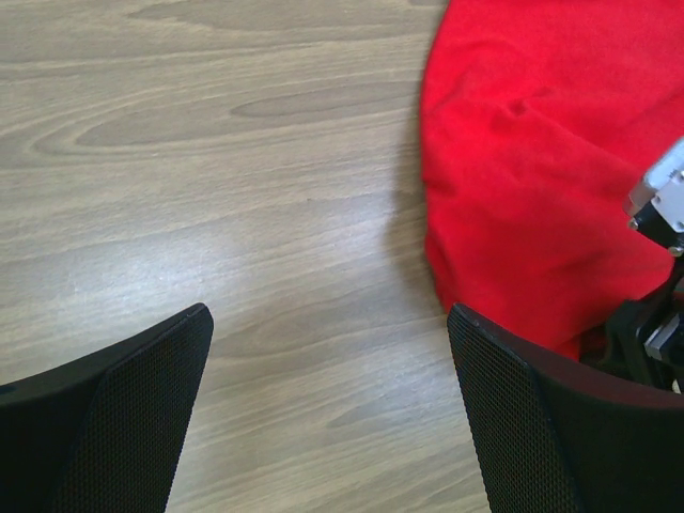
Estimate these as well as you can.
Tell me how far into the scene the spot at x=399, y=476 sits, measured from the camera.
roughly 27.9 centimeters

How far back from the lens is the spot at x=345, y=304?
roughly 28.1 centimeters

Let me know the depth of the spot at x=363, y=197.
roughly 29.0 centimeters

